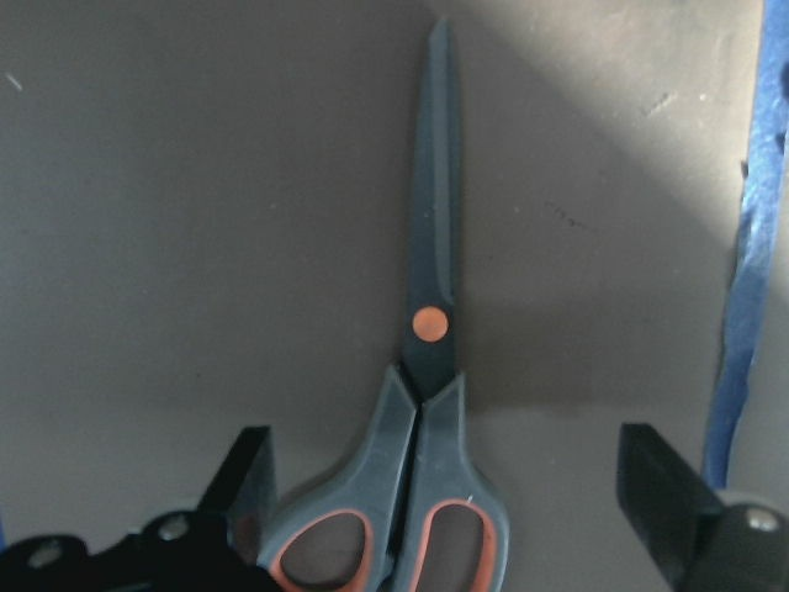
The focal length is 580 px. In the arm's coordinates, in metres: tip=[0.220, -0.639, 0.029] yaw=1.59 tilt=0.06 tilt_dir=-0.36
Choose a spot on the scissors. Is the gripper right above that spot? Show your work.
Scissors: at (409, 471)
Going straight down, the gripper lands at: (445, 422)
Gap right in the image ~ -0.010 m
Gap up in the image ~ -0.018 m
Image right, in the arm's axes = (cos(yaw), sin(yaw)) = (cos(1.59), sin(1.59)) = (-0.019, 1.000)
Image up, in the arm's axes = (-sin(yaw), cos(yaw)) = (-1.000, -0.019)
Move = gap right * image right + gap up * image up = -0.010 * (-0.019, 1.000) + (-0.018) * (-1.000, -0.019) = (0.018, -0.010) m
Goal = tip + move = (0.220, -0.639) + (0.018, -0.010) = (0.238, -0.649) m
Length of the move = sqrt(0.018**2 + (-0.010)**2) = 0.021 m
Lined up (within 0.02 m)? 0.021 >= 0.02, so no
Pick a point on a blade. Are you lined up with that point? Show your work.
Blade: at (428, 360)
Going straight down, the gripper lands at: (445, 422)
Gap right in the image ~ -0.005 m
Gap up in the image ~ 0.017 m
Image right, in the arm's axes = (cos(yaw), sin(yaw)) = (cos(1.59), sin(1.59)) = (-0.019, 1.000)
Image up, in the arm's axes = (-sin(yaw), cos(yaw)) = (-1.000, -0.019)
Move = gap right * image right + gap up * image up = -0.005 * (-0.019, 1.000) + 0.017 * (-1.000, -0.019) = (-0.017, -0.005) m
Goal = tip + move = (0.220, -0.639) + (-0.017, -0.005) = (0.203, -0.644) m
Length of the move = sqrt((-0.017)**2 + (-0.005)**2) = 0.018 m
Lined up (within 0.02 m)? 0.018 < 0.02, so yes
